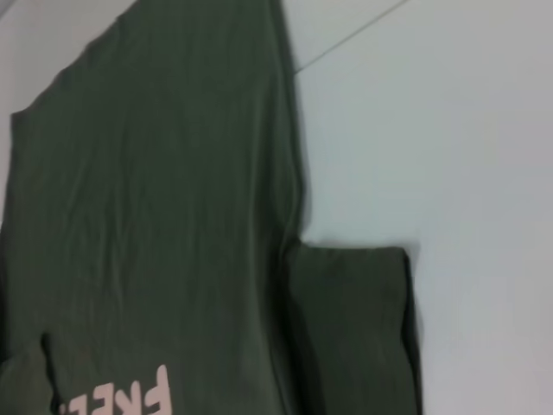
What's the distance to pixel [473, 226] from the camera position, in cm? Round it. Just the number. 31
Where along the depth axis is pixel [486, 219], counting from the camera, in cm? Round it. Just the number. 30
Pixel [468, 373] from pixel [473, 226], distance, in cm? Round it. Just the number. 8
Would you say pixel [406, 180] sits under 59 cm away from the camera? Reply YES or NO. YES.
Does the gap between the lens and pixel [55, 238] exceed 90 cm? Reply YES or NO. NO.
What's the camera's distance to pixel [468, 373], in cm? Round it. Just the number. 28
